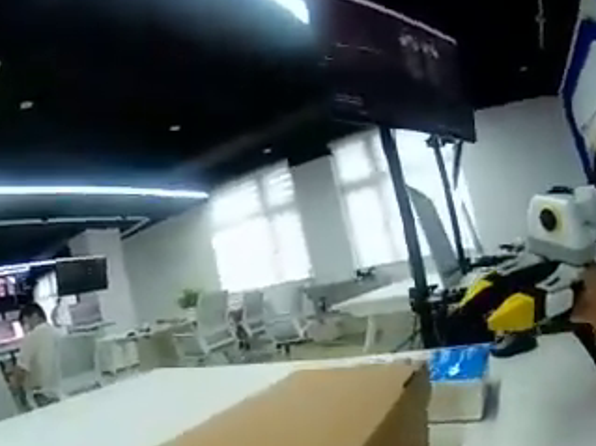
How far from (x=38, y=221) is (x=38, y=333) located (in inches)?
111.78

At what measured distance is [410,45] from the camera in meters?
0.975

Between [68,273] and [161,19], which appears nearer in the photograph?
[161,19]

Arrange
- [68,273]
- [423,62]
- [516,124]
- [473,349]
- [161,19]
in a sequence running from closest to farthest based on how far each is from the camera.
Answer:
1. [473,349]
2. [423,62]
3. [161,19]
4. [68,273]
5. [516,124]

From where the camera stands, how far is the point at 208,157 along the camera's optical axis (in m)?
4.697

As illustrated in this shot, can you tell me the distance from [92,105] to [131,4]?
1.123m

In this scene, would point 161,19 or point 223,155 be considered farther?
point 223,155

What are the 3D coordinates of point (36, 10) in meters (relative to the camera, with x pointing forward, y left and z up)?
(1.620, 1.346, 1.319)

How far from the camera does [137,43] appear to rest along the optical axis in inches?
92.41

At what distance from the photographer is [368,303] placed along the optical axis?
2.184 meters

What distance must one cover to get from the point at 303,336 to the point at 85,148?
297.2cm

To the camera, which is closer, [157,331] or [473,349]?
[473,349]

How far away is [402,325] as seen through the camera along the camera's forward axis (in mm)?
2273

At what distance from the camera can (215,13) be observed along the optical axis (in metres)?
2.357

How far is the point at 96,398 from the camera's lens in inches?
32.22

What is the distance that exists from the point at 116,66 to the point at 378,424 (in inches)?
114.50

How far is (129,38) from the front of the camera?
2258mm

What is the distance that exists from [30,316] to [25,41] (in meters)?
2.066

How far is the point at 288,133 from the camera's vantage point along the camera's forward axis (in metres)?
4.625

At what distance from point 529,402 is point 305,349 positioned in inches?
159.08

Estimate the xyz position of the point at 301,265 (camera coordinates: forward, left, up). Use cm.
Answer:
(508.7, -5.0, -55.4)

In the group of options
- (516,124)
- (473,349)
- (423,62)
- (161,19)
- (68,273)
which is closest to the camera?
(473,349)

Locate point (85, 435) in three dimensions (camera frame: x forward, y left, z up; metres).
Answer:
(0.524, 0.361, -0.353)
